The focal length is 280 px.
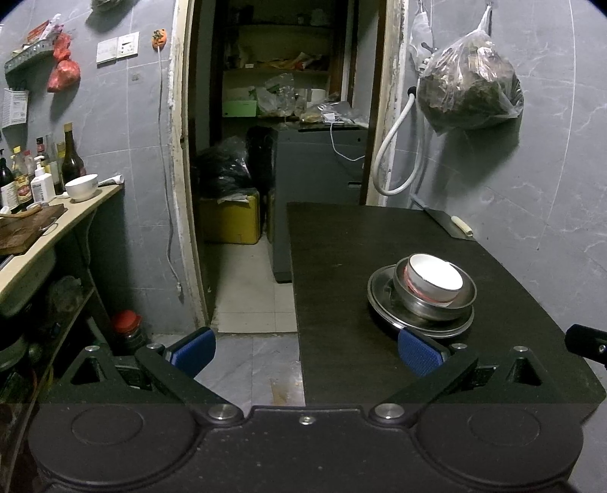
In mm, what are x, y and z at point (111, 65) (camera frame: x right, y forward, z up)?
(-667, 614, 665)

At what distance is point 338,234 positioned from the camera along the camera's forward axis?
1.955 feet

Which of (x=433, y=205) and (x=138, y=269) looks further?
(x=138, y=269)

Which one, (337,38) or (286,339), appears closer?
(286,339)

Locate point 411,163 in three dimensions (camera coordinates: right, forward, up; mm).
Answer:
(378, 926, 346)

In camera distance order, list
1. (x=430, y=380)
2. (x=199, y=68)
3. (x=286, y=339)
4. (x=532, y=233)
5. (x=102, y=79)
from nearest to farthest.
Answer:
(x=430, y=380) < (x=532, y=233) < (x=102, y=79) < (x=286, y=339) < (x=199, y=68)

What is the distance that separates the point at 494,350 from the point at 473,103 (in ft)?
1.613

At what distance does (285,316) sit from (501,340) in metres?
1.173

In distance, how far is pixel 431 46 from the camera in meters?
0.618

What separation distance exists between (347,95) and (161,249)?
165.5 centimetres

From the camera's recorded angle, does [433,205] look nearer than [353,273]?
No

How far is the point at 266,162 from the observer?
1705 mm

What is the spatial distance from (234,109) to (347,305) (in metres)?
1.865

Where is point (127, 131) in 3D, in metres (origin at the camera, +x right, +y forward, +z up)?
(-0.618, 0.761, 0.443)

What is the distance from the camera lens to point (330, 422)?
0.179 feet

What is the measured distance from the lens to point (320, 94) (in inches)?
73.60

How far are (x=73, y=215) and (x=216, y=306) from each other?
93.6 centimetres

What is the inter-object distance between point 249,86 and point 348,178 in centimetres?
117.1

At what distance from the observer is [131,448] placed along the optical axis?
3.9 centimetres

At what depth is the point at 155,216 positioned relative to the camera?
941mm

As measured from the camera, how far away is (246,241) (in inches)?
77.84

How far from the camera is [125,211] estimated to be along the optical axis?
2.962 feet

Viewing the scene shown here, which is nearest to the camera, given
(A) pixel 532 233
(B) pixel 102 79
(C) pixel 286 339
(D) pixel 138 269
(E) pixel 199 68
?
(A) pixel 532 233
